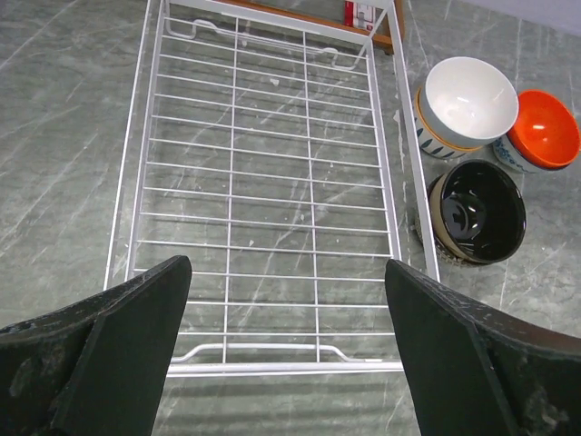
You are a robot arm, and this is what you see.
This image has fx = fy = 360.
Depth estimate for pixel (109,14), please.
Close to 43.7 cm.
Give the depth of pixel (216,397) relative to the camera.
Around 33.1 cm.
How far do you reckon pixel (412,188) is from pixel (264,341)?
27.0 cm
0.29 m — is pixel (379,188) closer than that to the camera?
No
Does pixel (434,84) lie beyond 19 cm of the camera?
Yes
